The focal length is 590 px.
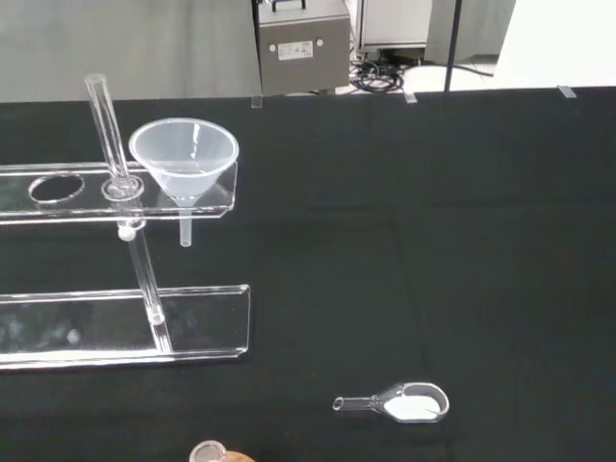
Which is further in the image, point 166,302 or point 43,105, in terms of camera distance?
point 43,105

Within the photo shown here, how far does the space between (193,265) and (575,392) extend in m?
0.435

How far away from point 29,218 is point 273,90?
145.1 cm

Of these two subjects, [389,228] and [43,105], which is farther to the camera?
[43,105]

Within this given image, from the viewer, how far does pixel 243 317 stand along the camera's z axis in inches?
25.43

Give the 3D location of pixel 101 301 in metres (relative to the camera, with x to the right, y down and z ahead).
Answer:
(-0.234, 0.078, 0.662)

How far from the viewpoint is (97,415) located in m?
0.554

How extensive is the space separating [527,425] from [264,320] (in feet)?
0.923

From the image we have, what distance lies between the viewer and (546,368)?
0.599 m

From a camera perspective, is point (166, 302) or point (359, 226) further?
point (359, 226)

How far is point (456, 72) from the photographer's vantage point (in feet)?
7.472

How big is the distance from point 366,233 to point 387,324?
0.506ft

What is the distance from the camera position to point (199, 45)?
1841mm

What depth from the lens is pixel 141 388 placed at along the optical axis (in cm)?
57.6

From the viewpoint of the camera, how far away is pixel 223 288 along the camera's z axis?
26.73 inches

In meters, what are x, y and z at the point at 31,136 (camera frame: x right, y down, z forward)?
(-0.438, -0.151, 0.931)

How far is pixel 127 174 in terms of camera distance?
0.510 meters
